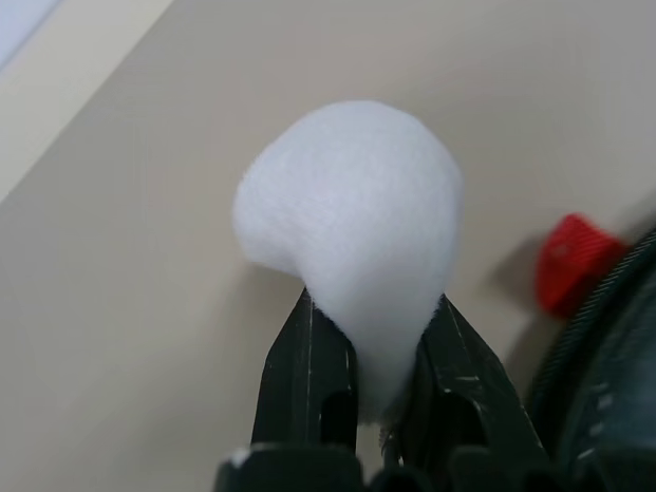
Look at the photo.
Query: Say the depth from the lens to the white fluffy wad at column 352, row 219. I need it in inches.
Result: It's roughly 2.5 inches from the lens.
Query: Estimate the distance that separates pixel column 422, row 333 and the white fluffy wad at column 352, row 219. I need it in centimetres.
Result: roughly 2.1 centimetres
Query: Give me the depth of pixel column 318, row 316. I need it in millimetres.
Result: Around 65 millimetres.
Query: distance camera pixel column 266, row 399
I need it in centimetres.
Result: I'd estimate 6.0 centimetres.
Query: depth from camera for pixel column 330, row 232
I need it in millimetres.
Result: Somewhere near 66 millimetres.
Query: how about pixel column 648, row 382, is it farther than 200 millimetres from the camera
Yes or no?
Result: No.
